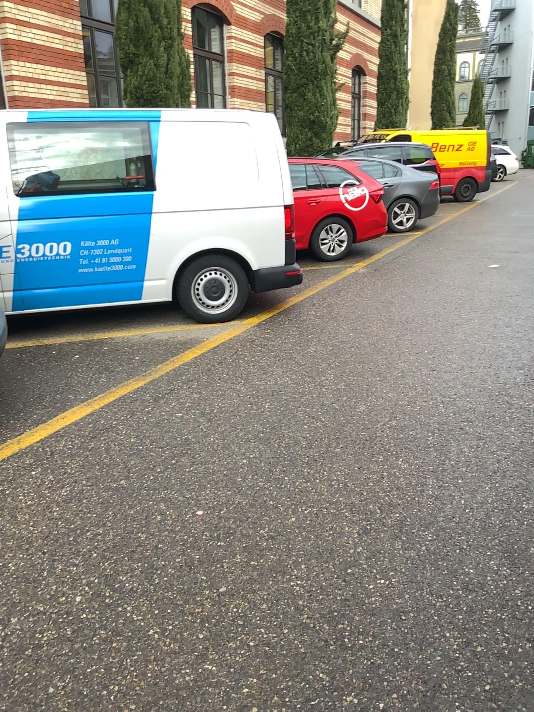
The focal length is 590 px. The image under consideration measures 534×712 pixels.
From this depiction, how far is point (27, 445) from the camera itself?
3.29 m

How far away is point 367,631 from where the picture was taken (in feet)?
6.47

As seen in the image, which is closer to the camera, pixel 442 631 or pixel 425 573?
pixel 442 631

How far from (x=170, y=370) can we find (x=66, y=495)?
1.68 meters

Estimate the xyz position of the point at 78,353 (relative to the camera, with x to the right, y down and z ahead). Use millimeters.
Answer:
(-1507, 41, 4750)

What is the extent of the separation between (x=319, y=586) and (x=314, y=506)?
528 mm

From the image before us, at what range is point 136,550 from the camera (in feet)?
7.85

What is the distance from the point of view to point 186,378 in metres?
4.22

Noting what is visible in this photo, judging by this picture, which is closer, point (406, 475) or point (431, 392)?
point (406, 475)

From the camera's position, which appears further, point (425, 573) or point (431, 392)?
point (431, 392)

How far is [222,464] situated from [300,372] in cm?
138

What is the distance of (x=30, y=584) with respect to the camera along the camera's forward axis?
223 centimetres

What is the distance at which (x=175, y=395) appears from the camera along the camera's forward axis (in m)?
3.93

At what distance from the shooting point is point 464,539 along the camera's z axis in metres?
2.43

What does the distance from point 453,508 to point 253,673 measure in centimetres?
123

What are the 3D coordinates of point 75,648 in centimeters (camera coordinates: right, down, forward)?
(-62, 98, 193)

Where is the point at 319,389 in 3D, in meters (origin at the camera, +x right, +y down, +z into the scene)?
(0.36, 0.28, 3.98)

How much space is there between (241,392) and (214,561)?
1.73m

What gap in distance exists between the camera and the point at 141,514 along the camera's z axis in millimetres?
2637

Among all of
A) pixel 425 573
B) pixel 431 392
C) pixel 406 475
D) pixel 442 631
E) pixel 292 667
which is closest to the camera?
pixel 292 667

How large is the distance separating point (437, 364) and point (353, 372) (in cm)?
63

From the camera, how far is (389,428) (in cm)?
341

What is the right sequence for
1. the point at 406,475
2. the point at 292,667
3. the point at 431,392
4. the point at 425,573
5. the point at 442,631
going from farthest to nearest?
the point at 431,392
the point at 406,475
the point at 425,573
the point at 442,631
the point at 292,667
